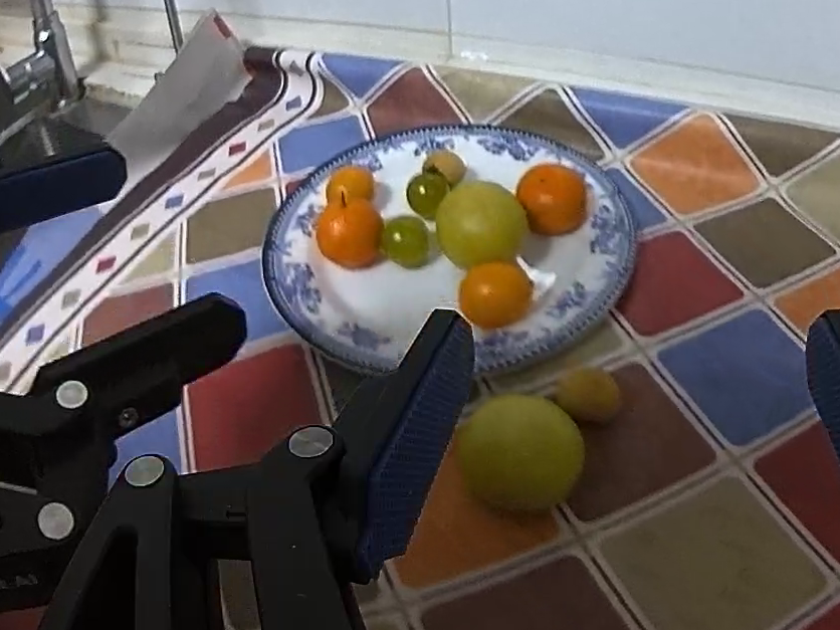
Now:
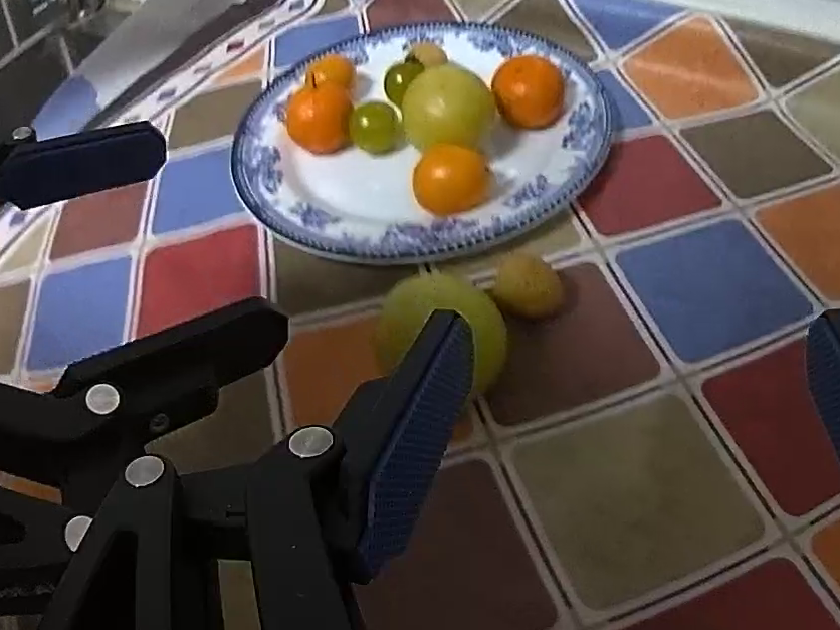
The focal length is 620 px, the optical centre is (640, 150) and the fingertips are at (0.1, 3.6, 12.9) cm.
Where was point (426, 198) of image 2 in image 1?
[474, 313]
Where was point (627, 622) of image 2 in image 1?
out of view
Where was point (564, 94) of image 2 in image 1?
[585, 201]
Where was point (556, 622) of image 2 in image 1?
out of view
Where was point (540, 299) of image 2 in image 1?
[605, 406]
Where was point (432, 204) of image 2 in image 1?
[480, 319]
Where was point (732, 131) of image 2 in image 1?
[741, 222]
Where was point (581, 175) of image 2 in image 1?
[615, 280]
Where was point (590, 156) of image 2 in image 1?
[620, 261]
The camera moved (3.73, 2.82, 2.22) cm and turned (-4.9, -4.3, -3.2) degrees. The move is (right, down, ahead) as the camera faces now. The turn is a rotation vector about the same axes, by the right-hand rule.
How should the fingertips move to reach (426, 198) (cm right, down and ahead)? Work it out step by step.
Same point in image 1: (474, 313)
Lens distortion: small
Without the rotation = (474, 313) rotated by (4.9, 4.3, 3.2) degrees = (518, 247)
Shift in x = 518 - 426 = 92 px
Pixels from centre = 518 - 640 = -122 px
Depth = (focal length · move right - pixels from centre · move ahead) / shift = (620 · 3.73 - (-122) · 2.22) / 92 = (2312.6 - (-270.84)) / 92 = 2583.44 / 92 = 28.1 cm
Right of the camera ≈ -10.1 cm
Down from the camera ≈ 2.3 cm
Offset = (right, down, depth) - fingertips = (-10.1, 2.3, 28.1) - (0.1, 3.6, 12.9) = (-10.2, -1.3, 15.2) cm
If I closed now, would that point be between the fingertips? no
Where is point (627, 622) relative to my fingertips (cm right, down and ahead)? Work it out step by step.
Same point in image 1: out of view, so can't triangulate
Depth by eye ≈ 15.3 cm
Right of the camera ≈ -0.4 cm
Down from the camera ≈ 14.8 cm
Offset = (right, down, depth) - fingertips = (-0.4, 14.8, 15.3) - (0.1, 3.6, 12.9) = (-0.5, 11.2, 2.4) cm
If I closed now, would that point be between the fingertips? no
